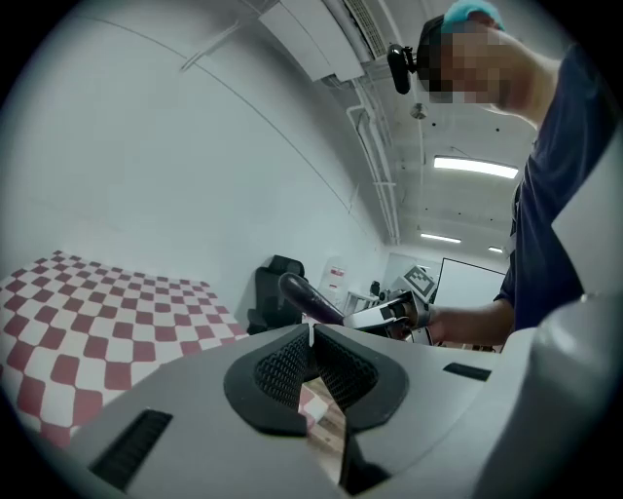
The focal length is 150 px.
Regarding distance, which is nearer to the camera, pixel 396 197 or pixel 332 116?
pixel 332 116

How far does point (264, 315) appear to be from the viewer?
111.7cm

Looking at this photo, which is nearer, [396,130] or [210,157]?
[210,157]

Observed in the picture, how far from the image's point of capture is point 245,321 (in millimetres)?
1193

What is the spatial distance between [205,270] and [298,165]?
1287 mm

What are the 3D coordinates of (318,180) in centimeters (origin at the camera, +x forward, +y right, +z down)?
(168.6, 9.3, -83.7)

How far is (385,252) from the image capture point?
16.614ft

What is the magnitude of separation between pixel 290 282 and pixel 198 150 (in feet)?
3.547

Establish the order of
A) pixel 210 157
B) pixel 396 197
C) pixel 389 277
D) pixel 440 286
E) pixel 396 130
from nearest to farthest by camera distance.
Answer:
pixel 210 157
pixel 440 286
pixel 396 130
pixel 396 197
pixel 389 277

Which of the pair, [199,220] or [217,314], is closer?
[217,314]

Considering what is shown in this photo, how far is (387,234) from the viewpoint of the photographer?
4.986 metres

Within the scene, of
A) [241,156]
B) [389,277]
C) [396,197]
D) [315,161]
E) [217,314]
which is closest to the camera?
[217,314]

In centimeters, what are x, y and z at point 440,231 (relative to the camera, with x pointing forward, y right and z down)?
(410.7, 447.9, -62.9)

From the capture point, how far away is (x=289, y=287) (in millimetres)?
216

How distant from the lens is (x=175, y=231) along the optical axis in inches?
27.74

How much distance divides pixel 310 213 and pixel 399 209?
145.67 inches

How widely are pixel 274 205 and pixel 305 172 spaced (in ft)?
1.827

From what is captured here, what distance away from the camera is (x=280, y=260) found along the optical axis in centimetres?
133.1

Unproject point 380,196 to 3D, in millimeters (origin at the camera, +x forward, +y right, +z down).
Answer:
(2673, 1372, -1060)

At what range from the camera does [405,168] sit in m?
2.933

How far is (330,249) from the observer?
7.063 ft

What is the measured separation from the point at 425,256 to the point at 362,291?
107.02 inches

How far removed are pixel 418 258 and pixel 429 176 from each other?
9.302ft
